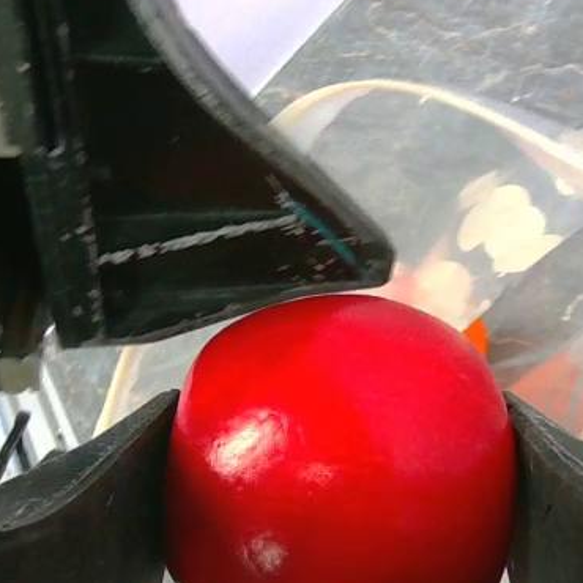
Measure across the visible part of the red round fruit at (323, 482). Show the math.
Physical span: about 6.4 cm
Opposite edges: (169, 471), (512, 497)
Span in the image = sqrt((512 - 169)^2 + (497 - 471)^2) = 344 px
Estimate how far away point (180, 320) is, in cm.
14.0
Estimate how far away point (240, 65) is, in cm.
59.6
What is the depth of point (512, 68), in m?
0.416
